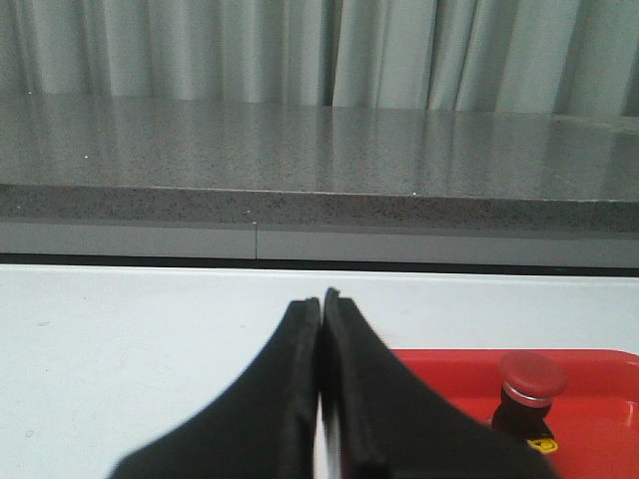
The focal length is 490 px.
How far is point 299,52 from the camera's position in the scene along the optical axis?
1.003m

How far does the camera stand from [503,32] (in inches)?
39.49

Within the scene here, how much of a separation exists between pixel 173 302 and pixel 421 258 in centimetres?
28.6

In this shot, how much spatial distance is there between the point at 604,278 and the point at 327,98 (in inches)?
25.85

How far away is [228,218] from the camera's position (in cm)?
54.6

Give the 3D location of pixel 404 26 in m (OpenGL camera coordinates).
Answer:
(0.165, 0.374, -0.963)

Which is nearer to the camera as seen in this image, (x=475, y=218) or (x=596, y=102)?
(x=475, y=218)

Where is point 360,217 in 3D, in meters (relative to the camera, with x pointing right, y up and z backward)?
(0.045, 0.000, -0.548)

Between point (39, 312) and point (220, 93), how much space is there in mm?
692

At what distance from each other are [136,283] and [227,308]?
0.112 m

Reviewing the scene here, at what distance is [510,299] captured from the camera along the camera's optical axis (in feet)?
1.731

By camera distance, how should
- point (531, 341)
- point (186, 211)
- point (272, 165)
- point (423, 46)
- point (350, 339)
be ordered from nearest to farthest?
point (350, 339)
point (531, 341)
point (186, 211)
point (272, 165)
point (423, 46)

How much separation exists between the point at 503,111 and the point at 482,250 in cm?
58.2

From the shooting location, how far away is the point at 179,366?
0.408m

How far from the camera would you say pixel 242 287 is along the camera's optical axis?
52.9cm

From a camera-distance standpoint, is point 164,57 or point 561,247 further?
point 164,57

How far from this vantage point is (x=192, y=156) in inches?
25.65

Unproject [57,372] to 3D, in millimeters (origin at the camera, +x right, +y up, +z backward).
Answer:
(-210, -124, -395)

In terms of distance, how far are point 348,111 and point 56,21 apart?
61.1 centimetres

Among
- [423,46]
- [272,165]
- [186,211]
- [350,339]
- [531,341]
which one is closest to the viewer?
[350,339]

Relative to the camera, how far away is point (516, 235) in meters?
0.571

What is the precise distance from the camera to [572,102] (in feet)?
3.399

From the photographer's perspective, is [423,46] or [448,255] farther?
[423,46]
